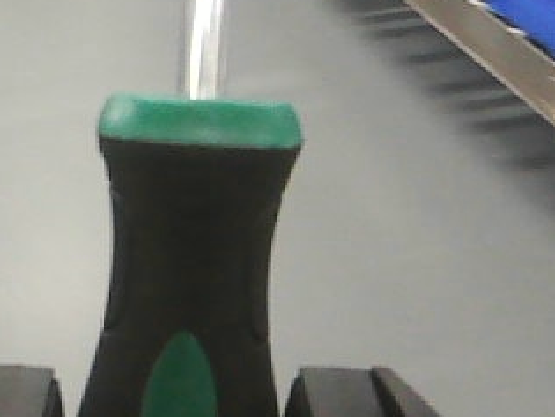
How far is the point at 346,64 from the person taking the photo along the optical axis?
2438mm

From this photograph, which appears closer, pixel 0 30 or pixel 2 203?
pixel 2 203

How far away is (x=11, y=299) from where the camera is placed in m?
1.626

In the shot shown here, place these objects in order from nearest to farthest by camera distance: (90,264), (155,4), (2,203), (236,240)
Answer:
(236,240), (90,264), (2,203), (155,4)

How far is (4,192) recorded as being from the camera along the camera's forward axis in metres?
1.889

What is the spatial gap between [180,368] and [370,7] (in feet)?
8.972

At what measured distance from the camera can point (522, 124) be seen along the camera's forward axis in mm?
2225

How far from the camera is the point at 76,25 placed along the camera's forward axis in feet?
8.407

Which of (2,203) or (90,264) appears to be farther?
(2,203)

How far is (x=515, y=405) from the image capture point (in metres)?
1.506

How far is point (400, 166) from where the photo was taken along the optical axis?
205.5 cm

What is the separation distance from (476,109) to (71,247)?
3.621 ft

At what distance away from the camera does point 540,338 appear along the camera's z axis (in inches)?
64.43

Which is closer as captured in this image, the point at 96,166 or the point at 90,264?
the point at 90,264

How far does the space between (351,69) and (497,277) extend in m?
0.864

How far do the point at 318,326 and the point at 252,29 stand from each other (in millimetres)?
1233

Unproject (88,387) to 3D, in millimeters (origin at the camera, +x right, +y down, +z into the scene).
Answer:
(-23, 22, 104)

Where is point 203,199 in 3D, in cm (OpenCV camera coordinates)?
(-0.9, -0.1, 10.1)

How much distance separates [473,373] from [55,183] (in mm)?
971

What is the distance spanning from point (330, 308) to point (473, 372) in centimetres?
27.4

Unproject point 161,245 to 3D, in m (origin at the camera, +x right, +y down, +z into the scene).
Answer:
(-0.014, 0.004, 0.101)

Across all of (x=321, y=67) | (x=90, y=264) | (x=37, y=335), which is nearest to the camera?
(x=37, y=335)

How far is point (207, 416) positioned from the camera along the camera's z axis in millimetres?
102
